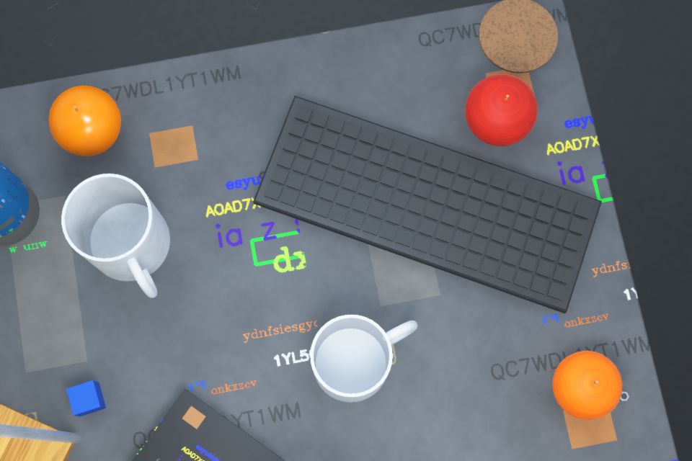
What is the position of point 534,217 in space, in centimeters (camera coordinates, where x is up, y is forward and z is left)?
(1.4, 115.5, -20.5)

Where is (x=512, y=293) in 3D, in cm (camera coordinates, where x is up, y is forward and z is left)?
(-6.8, 114.1, -17.8)

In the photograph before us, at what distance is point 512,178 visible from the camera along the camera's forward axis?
1.162 m

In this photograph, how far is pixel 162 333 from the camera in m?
1.141

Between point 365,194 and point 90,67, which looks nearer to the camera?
point 365,194

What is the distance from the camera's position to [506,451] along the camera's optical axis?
1115 millimetres

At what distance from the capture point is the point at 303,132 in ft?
3.846

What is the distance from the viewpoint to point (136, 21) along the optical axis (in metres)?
1.987

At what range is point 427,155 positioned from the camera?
1.167 meters

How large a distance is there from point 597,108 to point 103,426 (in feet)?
3.874

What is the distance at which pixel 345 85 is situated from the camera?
47.33 inches

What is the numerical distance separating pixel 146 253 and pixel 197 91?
218 millimetres

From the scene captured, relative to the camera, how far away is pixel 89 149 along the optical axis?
3.730 feet

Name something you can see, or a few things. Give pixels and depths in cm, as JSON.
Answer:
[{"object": "keyboard", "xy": [429, 204], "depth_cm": 115.5}, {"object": "coaster", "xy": [518, 35], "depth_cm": 121.2}]

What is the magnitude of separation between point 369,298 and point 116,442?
307 mm

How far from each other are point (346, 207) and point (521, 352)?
24.5 centimetres

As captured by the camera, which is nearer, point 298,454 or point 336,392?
point 336,392
